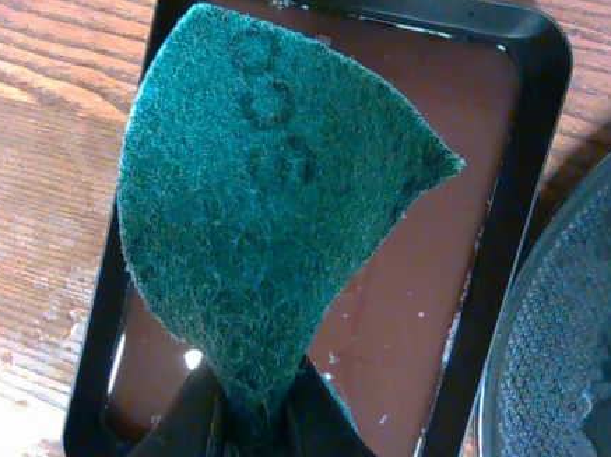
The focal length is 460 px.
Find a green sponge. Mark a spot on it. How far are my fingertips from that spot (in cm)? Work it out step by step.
Where the fingertips would meet: pixel (249, 366), depth ≈ 9.5 cm
Green sponge: pixel (283, 151), depth ≈ 7.5 cm
Ahead = object depth - fingertip depth = 7.5 - 9.5 = -2.0 cm
Right of the fingertips ≈ 0.6 cm
Down from the fingertips ≈ -4.3 cm
Total distance = √(ahead² + right² + down²) = √((-2.0)² + 0.6² + (-4.3)²) = 4.8 cm
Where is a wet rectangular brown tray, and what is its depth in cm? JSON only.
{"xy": [471, 53], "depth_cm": 22.6}
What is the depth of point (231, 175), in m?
0.07
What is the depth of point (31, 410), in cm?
27.2
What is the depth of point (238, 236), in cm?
7.3
